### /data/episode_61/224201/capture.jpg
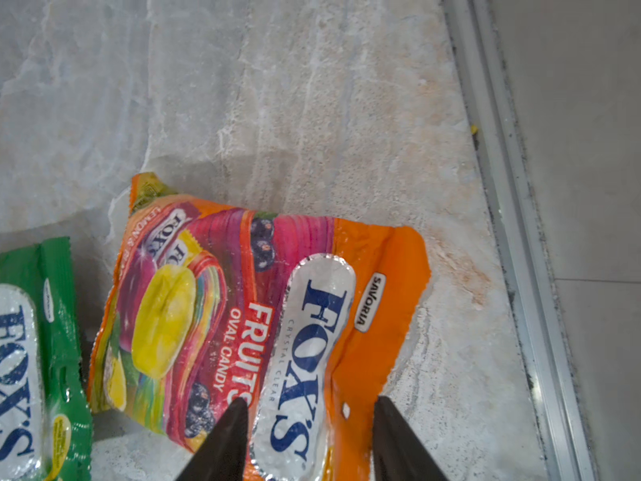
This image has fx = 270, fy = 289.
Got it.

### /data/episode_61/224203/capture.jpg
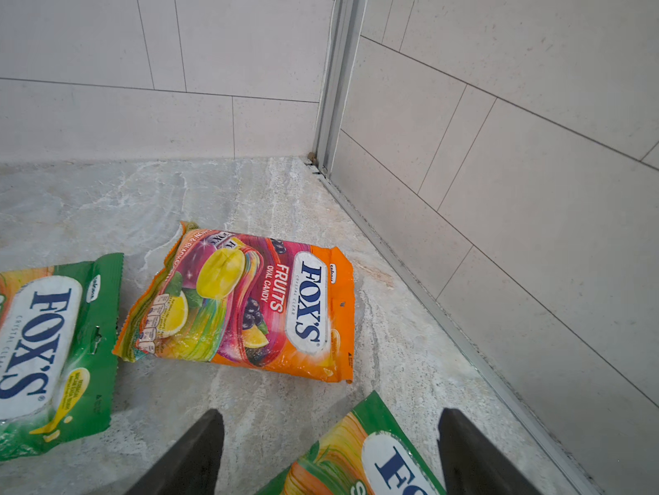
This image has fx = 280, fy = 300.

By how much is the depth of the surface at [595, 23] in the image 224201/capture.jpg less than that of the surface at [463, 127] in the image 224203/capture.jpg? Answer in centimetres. 12.9 centimetres.
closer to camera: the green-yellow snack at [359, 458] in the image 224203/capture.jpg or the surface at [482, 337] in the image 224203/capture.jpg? The green-yellow snack at [359, 458] in the image 224203/capture.jpg.
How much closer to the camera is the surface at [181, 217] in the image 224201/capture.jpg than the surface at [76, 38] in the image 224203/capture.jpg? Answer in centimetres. 18.4 centimetres.
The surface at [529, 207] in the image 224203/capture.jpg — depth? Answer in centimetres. 25.8 centimetres.
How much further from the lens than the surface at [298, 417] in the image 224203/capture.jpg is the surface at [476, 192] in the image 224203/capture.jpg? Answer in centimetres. 11.3 centimetres.
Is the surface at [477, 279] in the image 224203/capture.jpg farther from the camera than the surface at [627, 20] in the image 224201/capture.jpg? Yes.
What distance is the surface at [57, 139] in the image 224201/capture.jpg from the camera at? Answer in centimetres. 16.9 centimetres.
